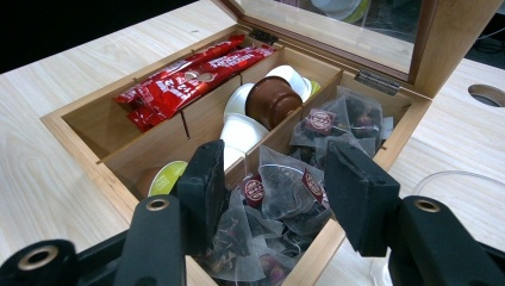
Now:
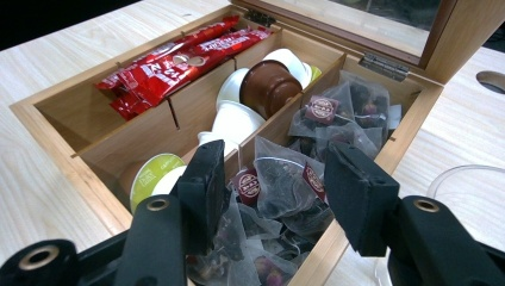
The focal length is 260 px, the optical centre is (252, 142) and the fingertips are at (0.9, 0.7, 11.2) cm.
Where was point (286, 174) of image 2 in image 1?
[288, 179]
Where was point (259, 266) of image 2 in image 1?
[263, 262]
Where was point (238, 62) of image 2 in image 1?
[244, 78]
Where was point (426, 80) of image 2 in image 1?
[416, 94]
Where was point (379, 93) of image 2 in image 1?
[373, 106]
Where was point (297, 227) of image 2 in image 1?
[297, 227]
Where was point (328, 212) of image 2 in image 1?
[325, 214]
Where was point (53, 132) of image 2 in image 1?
[79, 142]
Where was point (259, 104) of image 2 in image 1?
[263, 116]
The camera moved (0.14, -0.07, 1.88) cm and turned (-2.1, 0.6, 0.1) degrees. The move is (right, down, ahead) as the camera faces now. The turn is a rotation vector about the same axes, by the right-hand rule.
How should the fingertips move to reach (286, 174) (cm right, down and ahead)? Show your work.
Same point in image 1: (288, 179)
Lens distortion: small
Without the rotation = (288, 179) rotated by (2.1, -0.6, -0.1) degrees = (285, 169)
Disparity in y = 169 - 174 = -5 px, too small to triangulate
Depth ≈ 15.2 cm
Right of the camera = (x - centre x) · depth / focal length = (286 - 252) · 15.2 / 260 = 2.0 cm
Down from the camera = (y - centre y) · depth / focal length = (174 - 142) · 15.2 / 260 = 1.9 cm
Offset = (right, down, depth) - fingertips = (2.0, 1.9, 15.2) - (0.9, 0.7, 11.2) = (1.1, 1.2, 4.0) cm
Between the fingers? no
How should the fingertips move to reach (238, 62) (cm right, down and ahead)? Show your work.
Same point in image 1: (244, 78)
Lens distortion: small
Without the rotation = (244, 78) rotated by (2.1, -0.6, -0.1) degrees = (241, 68)
Disparity in y = 68 - 62 = 6 px, too small to triangulate
Depth ≈ 22.8 cm
Right of the camera = (x - centre x) · depth / focal length = (238 - 252) · 22.8 / 260 = -1.2 cm
Down from the camera = (y - centre y) · depth / focal length = (62 - 142) · 22.8 / 260 = -7.0 cm
Offset = (right, down, depth) - fingertips = (-1.2, -7.0, 22.8) - (0.9, 0.7, 11.2) = (-2.1, -7.7, 11.6) cm
Between the fingers? no
